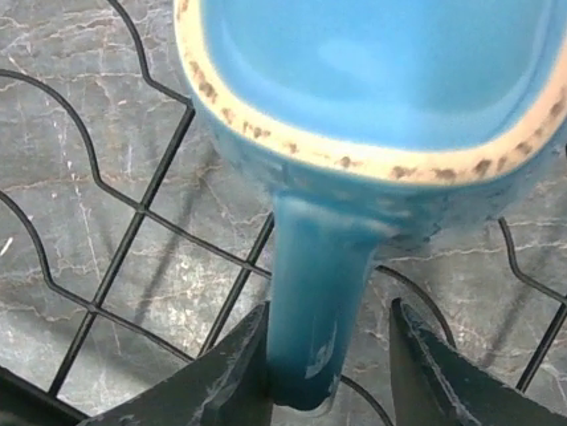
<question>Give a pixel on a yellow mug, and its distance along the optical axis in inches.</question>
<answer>Can't see any yellow mug</answer>
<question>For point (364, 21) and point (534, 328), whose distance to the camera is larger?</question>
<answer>point (534, 328)</answer>
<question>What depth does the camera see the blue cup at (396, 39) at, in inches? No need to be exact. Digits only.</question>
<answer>3</answer>
